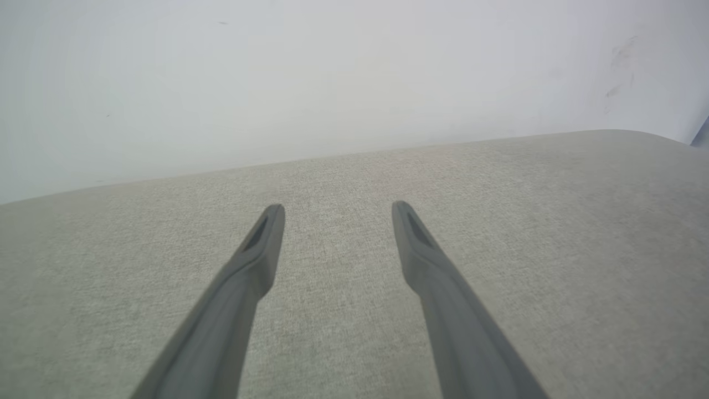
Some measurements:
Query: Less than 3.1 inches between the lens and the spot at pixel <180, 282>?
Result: no
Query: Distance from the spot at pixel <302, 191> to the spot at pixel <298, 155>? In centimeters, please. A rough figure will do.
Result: 27
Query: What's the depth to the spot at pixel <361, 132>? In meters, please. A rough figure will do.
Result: 0.53
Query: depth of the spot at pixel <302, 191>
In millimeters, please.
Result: 278
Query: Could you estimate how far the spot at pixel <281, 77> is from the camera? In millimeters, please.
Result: 455
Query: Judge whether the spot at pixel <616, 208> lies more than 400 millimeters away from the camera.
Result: no
